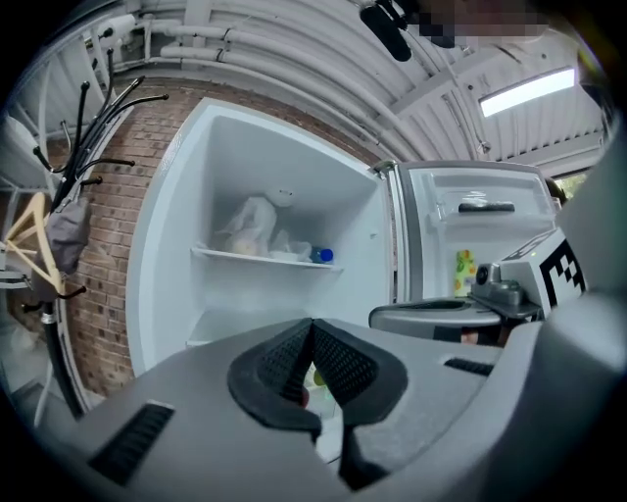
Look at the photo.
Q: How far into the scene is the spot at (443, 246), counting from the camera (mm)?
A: That's 231 millimetres.
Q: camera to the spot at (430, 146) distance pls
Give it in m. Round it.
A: 1.44 metres.
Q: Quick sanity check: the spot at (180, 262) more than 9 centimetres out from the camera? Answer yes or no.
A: Yes
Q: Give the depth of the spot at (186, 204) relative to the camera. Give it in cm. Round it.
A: 20 centimetres, roughly.
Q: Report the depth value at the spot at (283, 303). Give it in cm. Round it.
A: 62 centimetres from the camera.
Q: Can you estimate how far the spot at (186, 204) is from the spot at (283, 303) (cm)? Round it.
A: They're about 53 centimetres apart.
